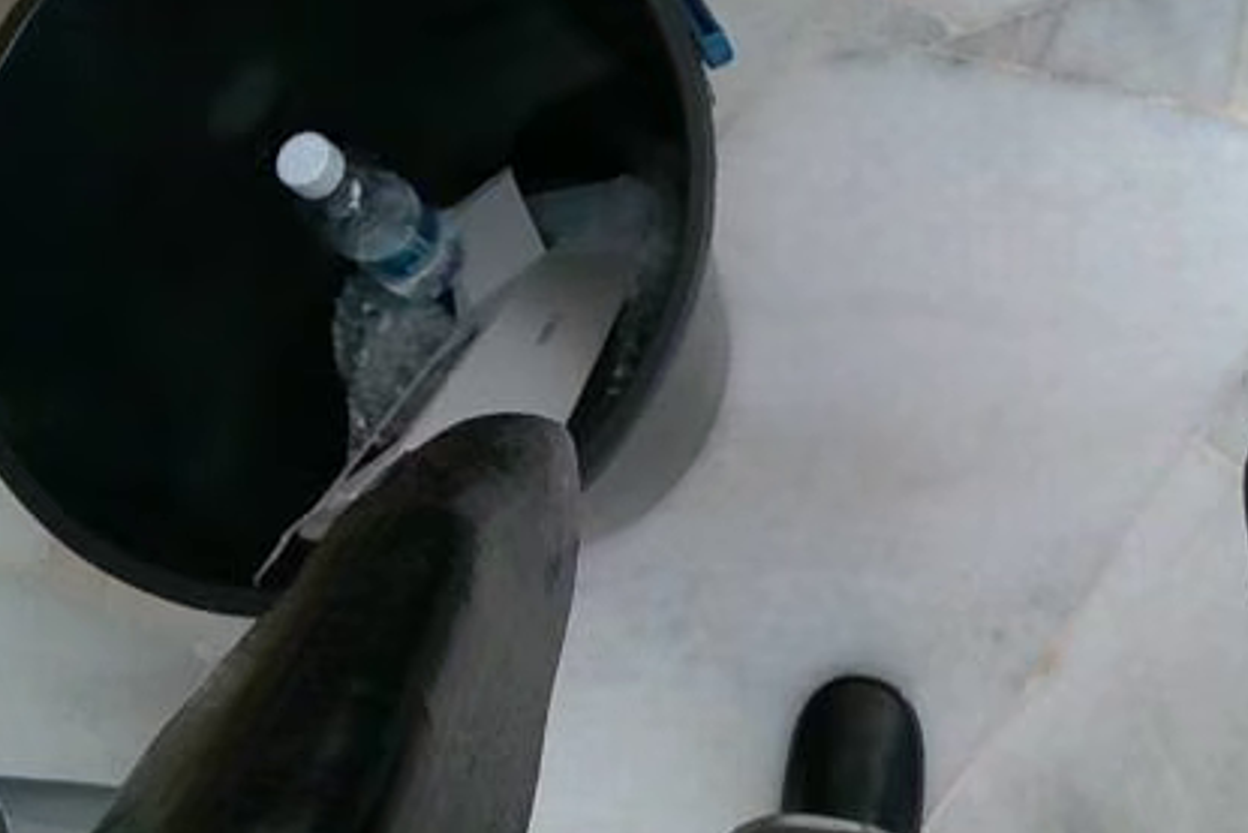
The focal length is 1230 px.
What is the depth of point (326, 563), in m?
0.07
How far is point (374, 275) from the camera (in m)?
0.66
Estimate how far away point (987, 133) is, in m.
0.70
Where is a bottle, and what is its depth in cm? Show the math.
Pixel: (371, 215)
Opposite edges: (340, 251), (395, 175)
Size in the image = sqrt((395 - 340)^2 + (251 - 175)^2) = 94 px
Physical size ≈ 4.8 cm
Depth = focal length * physical size / size in the image = 1230 * 4.8 / 94 = 62.8 cm
